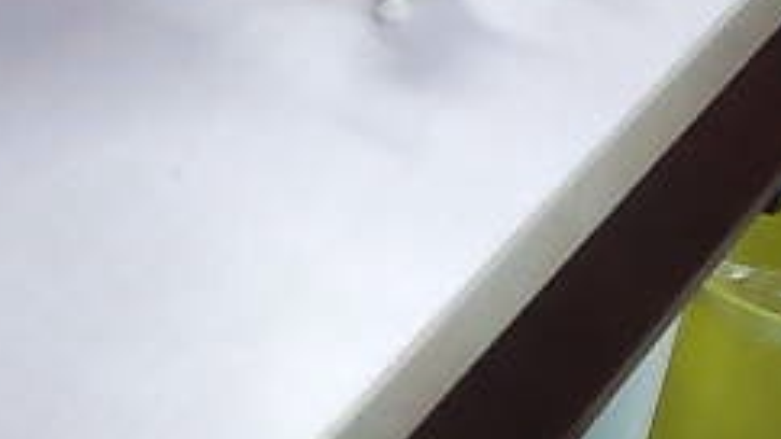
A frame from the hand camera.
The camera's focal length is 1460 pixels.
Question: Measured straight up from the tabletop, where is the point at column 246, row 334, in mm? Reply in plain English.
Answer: Its height is 0 millimeters.

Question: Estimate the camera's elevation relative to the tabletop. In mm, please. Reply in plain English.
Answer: The camera is at 184 millimeters.

